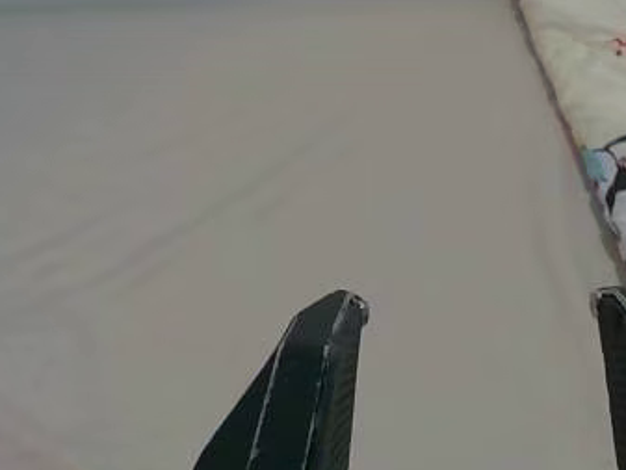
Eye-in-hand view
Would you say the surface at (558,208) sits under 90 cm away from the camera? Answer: yes
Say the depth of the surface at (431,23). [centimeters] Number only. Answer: 87.9
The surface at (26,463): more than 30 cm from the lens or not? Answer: yes
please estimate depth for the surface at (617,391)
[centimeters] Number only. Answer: 9.8
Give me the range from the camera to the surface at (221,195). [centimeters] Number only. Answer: 70.8
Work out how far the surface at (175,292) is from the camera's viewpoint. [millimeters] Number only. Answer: 625
